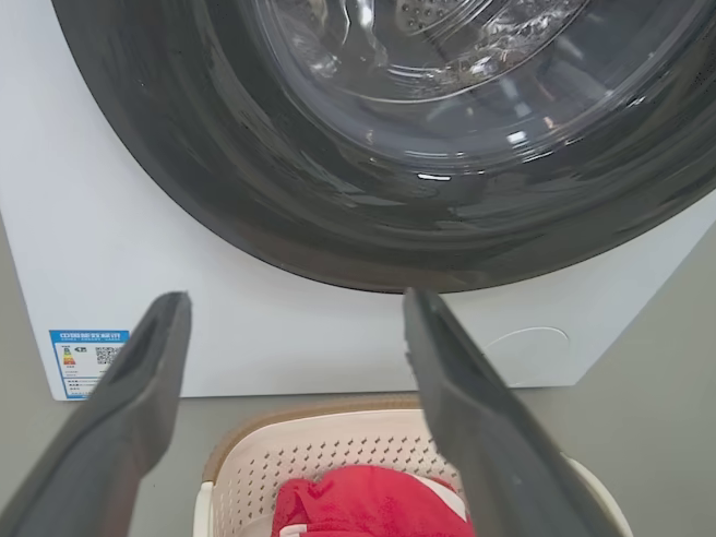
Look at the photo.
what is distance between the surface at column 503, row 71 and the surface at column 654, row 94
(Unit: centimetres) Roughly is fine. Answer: 10
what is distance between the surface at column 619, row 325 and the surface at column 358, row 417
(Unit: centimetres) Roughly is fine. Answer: 32
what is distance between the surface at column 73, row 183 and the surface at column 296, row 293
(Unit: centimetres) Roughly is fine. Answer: 20
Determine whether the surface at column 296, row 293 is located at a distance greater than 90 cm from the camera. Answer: no
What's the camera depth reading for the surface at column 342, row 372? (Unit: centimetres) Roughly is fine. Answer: 55
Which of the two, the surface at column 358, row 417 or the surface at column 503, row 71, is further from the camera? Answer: surface at column 358, row 417
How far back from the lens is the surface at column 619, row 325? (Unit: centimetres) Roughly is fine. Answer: 59
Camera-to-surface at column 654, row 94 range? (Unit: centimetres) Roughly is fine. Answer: 37
